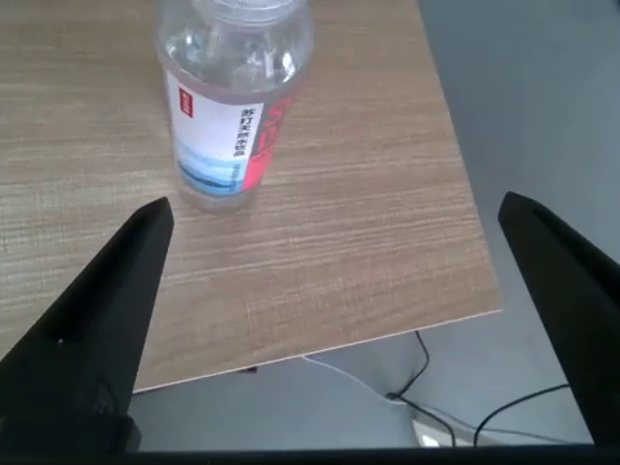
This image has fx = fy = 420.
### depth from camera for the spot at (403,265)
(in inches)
The depth is 13.0 in.

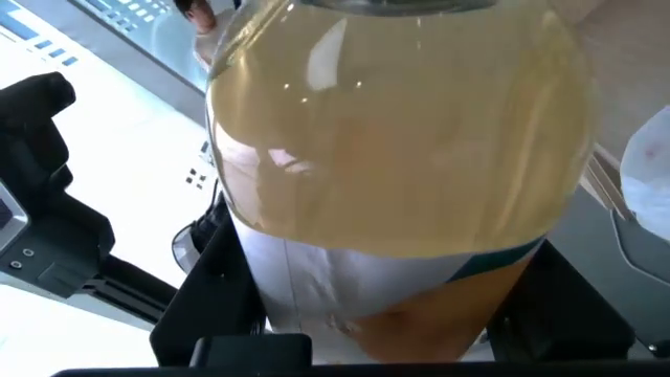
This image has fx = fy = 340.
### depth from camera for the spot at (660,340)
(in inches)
The depth is 31.2 in.

